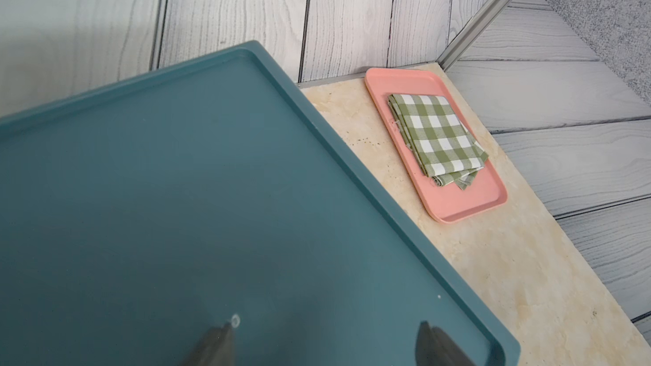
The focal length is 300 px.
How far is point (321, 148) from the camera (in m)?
0.151
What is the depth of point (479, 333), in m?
0.136
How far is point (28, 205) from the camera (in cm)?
9.6
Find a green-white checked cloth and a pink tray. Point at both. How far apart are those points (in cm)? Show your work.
Green-white checked cloth: pixel (449, 155), depth ≈ 54.4 cm
Pink tray: pixel (449, 204), depth ≈ 50.6 cm
Gap across the image ≈ 8.2 cm
Depth gap = 54.4 - 50.6 = 3.8 cm
Total distance = sqrt(gap across the image^2 + depth gap^2) = sqrt(8.2^2 + 3.8^2) = 9.0 cm
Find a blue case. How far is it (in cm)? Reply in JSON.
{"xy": [169, 202], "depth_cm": 11.2}
